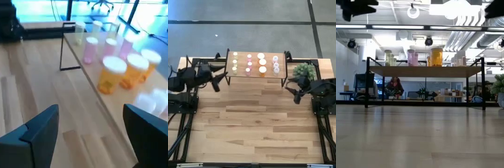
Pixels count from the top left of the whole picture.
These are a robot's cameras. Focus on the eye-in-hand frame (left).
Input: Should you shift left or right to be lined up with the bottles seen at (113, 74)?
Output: For the bottles seen at (113, 74), it's right.
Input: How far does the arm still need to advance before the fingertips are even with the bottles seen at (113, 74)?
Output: Roughly 0.17 m.
